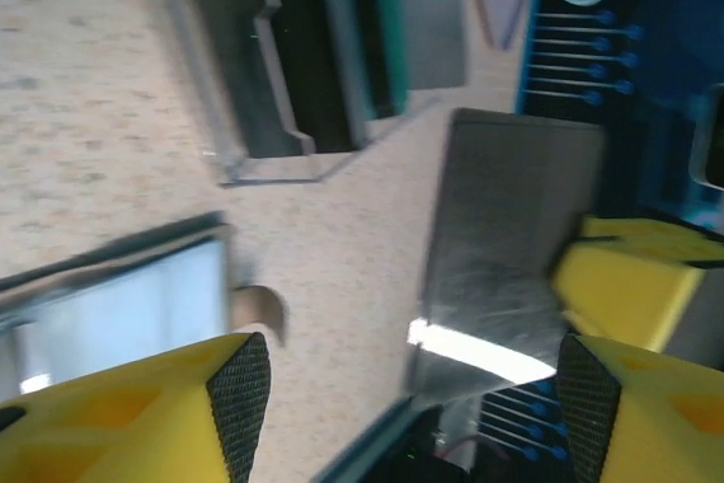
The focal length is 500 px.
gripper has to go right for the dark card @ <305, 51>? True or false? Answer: false
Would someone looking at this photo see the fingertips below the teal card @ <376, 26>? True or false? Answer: true
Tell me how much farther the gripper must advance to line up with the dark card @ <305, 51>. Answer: 13.1 centimeters
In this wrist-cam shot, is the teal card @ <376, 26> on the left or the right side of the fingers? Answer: left
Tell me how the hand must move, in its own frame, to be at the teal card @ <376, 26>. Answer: 1.8 centimeters left, 3.1 centimeters up, 16.7 centimeters forward
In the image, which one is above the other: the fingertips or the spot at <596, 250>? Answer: the spot at <596, 250>
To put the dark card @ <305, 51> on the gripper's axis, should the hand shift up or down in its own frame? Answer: up
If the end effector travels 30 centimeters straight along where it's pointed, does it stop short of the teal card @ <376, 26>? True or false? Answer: false
